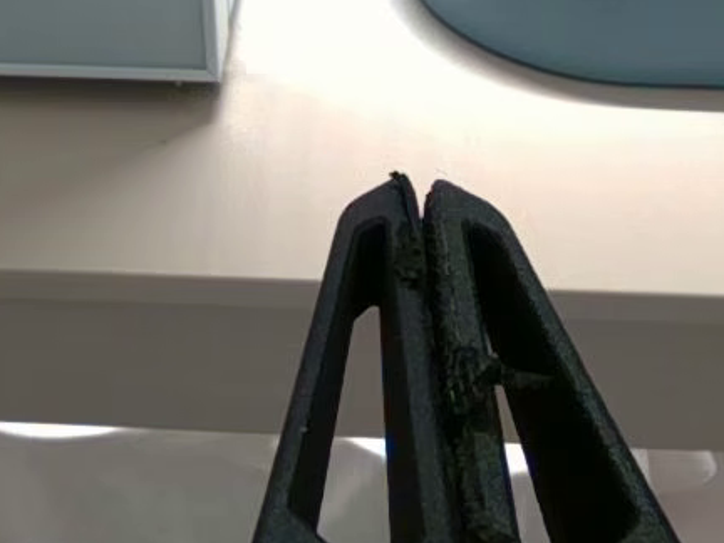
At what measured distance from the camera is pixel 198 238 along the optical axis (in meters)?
0.40

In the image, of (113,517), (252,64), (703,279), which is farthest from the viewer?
(113,517)

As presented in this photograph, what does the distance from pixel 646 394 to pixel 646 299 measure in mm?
53

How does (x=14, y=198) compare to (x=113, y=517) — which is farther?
(x=113, y=517)

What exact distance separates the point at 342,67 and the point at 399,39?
0.114 feet

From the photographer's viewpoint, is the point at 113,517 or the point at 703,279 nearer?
the point at 703,279

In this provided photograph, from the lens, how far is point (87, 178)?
0.42m

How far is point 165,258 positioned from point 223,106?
0.09 meters

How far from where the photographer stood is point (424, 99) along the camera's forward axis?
0.46 m

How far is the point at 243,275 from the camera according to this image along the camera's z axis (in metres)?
0.38

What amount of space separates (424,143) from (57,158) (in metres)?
0.14

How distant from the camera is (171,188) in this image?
0.41m

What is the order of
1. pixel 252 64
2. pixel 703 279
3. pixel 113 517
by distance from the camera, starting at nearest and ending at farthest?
pixel 703 279
pixel 252 64
pixel 113 517

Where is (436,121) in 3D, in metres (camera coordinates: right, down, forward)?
(0.030, -0.062, 0.451)

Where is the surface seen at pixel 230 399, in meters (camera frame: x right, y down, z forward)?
(-0.053, 0.051, 0.431)

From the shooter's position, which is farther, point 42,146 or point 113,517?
point 113,517

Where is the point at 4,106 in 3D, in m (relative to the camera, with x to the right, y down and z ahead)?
(-0.147, -0.068, 0.444)

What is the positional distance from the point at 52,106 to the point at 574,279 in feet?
0.73

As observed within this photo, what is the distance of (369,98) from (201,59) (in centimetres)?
7.3

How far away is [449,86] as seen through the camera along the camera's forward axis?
47.0cm

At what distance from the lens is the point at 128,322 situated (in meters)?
0.40

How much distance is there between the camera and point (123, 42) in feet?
1.41

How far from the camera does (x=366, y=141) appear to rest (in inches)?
17.32
